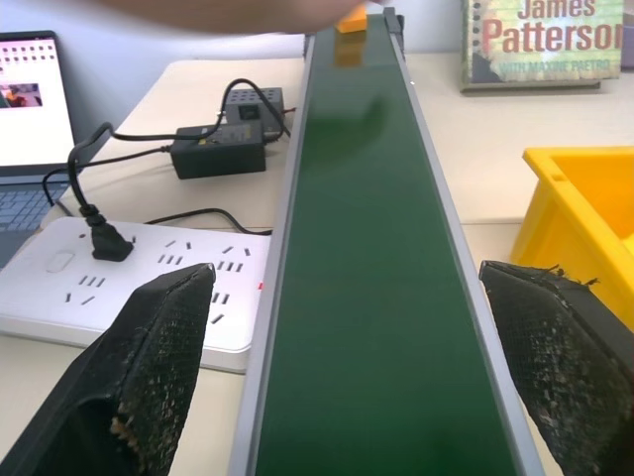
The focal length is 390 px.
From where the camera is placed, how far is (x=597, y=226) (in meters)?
0.18

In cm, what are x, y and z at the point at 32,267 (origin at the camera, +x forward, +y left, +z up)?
(26.4, 19.5, -1.9)

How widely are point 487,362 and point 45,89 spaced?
80.9cm

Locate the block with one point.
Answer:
(351, 19)

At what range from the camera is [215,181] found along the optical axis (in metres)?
0.38

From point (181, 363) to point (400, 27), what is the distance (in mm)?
534

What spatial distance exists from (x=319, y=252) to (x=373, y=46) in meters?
0.32

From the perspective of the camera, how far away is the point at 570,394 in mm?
68

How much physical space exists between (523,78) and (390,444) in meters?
0.47

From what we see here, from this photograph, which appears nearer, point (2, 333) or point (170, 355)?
point (170, 355)

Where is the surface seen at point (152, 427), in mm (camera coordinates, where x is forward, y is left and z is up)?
(65, 28, -32)

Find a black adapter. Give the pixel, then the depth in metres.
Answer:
[217,151], 0.366 metres

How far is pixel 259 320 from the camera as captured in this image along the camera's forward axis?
16.3 cm

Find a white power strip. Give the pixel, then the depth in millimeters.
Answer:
(118,289), 243 millimeters

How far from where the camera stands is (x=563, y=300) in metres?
0.07

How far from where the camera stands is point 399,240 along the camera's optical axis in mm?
192

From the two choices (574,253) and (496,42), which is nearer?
(574,253)

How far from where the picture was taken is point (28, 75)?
25.93 inches

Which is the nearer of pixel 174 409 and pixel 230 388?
pixel 174 409

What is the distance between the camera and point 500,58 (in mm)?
453
